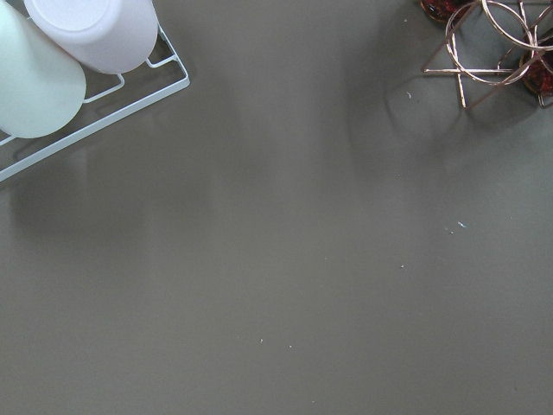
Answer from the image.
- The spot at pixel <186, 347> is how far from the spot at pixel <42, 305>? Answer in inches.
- 5.2 inches
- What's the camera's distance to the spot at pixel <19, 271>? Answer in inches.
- 14.2 inches
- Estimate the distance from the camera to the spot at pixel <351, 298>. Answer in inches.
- 15.0 inches
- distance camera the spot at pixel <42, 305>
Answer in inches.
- 14.1 inches
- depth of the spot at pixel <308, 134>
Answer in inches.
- 16.0 inches
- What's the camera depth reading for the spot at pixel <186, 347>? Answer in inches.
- 14.2 inches
